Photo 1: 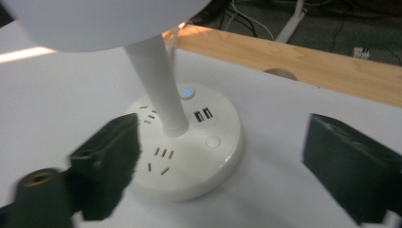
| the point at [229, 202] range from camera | 17 cm |
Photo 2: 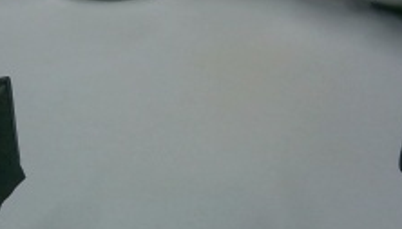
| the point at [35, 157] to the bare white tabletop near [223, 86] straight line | 14 cm |
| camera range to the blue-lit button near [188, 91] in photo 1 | 21 cm |
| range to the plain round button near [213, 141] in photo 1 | 17 cm |
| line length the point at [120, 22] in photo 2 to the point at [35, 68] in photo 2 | 9 cm |
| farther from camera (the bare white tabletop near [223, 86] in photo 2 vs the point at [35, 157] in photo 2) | the bare white tabletop near [223, 86] in photo 2 |
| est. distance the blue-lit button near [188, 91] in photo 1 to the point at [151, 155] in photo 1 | 7 cm |
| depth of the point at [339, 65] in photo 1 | 28 cm |
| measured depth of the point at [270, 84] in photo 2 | 29 cm |
